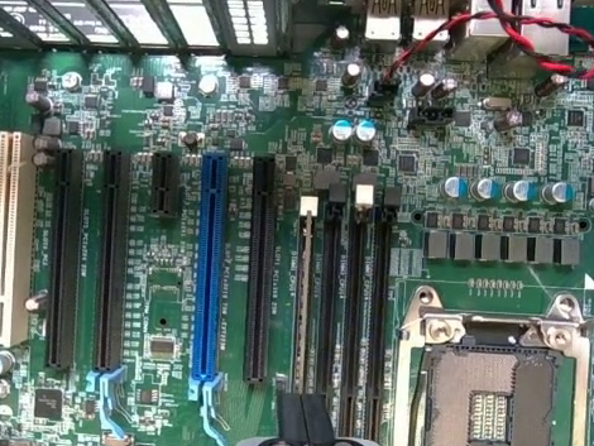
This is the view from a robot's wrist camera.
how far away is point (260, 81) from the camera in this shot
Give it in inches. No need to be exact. about 8 in
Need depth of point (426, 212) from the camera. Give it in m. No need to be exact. about 0.21 m
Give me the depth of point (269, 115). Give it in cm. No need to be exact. about 21 cm
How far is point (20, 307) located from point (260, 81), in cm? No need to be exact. about 14 cm
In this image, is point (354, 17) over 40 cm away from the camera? no
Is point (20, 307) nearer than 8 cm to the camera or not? no
